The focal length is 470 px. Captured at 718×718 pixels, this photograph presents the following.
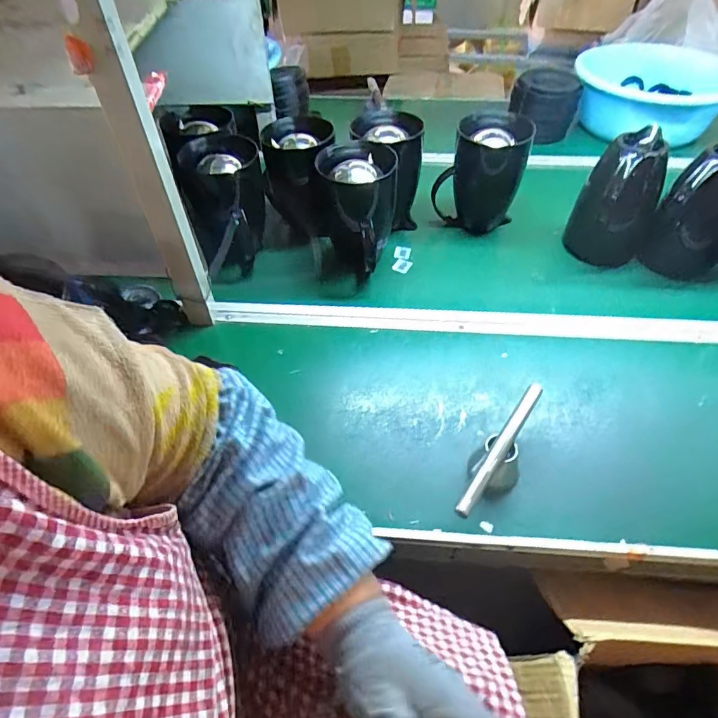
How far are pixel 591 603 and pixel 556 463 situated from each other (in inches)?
9.02

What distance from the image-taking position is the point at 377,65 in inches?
71.74

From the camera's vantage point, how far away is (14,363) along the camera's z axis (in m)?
0.22

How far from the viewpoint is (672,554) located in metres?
0.54

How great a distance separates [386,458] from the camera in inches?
24.26

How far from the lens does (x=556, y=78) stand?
1.10 m

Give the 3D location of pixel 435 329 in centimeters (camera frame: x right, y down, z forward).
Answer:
(12.4, -4.8, 76.6)

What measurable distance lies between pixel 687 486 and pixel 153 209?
2.601 ft

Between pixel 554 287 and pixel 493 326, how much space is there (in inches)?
6.38

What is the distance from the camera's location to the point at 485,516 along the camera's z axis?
56.6 centimetres

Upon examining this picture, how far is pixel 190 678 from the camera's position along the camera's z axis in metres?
0.26

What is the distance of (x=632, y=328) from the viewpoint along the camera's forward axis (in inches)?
29.90

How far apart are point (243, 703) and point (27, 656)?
0.669 ft

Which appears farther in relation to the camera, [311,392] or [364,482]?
[311,392]

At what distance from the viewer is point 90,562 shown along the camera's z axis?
0.22m

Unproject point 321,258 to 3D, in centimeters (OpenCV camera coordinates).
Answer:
(-7.6, -20.3, 96.0)

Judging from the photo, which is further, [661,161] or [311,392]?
[661,161]

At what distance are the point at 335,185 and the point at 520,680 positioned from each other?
707mm

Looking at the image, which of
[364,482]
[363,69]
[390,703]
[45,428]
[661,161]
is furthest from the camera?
[363,69]

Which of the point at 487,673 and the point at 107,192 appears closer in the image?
the point at 487,673

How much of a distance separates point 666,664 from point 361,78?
6.255 feet

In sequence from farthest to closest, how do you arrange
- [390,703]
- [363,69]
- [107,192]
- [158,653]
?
[363,69], [107,192], [390,703], [158,653]

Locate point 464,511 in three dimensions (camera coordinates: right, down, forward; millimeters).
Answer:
(113, 164, 510)
